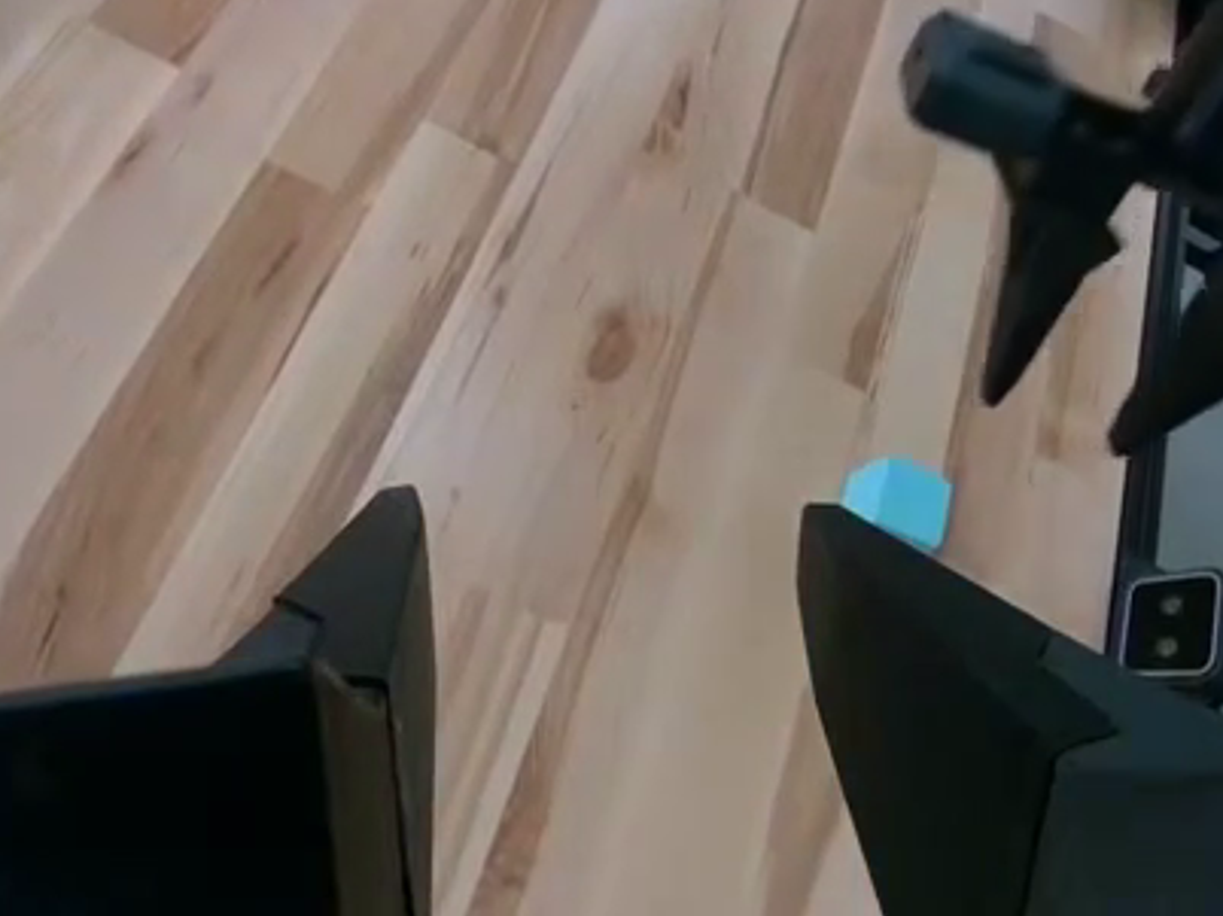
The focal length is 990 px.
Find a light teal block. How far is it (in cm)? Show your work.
Position in the image: (895, 497)
Endpoints: (855, 472), (947, 521)
Apparent size = √((947 - 855)² + (521 - 472)²) = 104 px
Real size ≈ 4.1 cm
Depth = focal length · real size / apparent size = 990 · 4.1 / 104 = 39.0 cm
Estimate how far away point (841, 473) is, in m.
0.417
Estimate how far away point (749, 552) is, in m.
0.392
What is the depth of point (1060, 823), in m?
0.057
